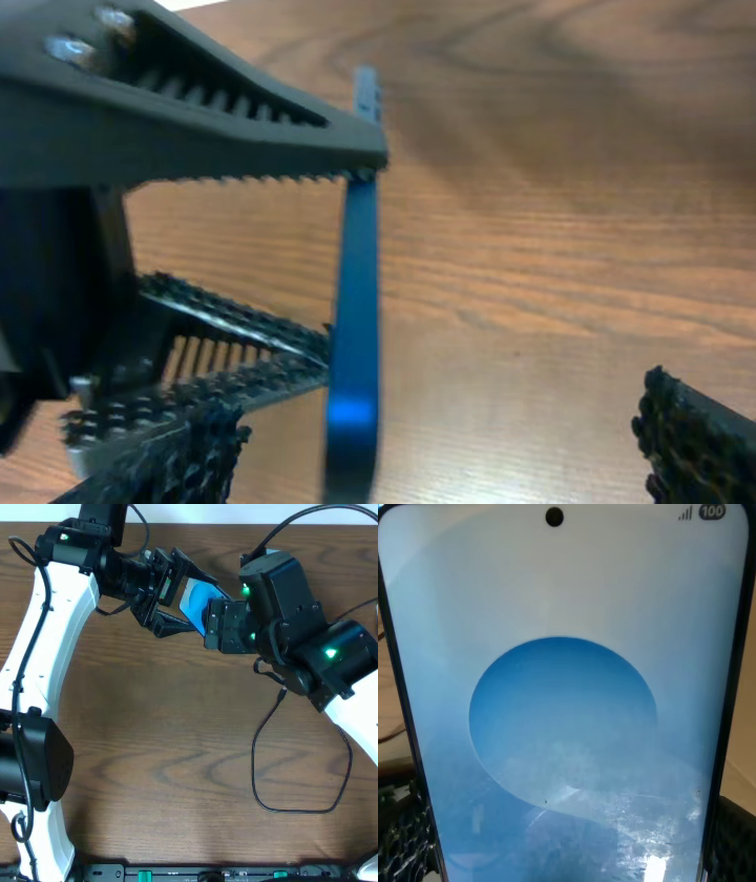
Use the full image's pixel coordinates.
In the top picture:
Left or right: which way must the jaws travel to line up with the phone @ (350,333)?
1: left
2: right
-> 1
